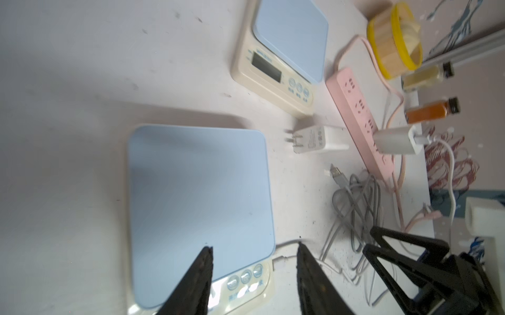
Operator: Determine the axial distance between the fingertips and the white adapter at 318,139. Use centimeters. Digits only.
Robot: 14.9
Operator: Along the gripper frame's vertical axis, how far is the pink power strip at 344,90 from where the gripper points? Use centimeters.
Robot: 4.1 up
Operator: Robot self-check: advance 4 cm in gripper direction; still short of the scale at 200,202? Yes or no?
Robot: yes
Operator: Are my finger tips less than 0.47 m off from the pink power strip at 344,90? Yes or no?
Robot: yes
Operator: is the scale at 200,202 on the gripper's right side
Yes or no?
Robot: no
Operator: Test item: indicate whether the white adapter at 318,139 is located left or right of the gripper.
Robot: right
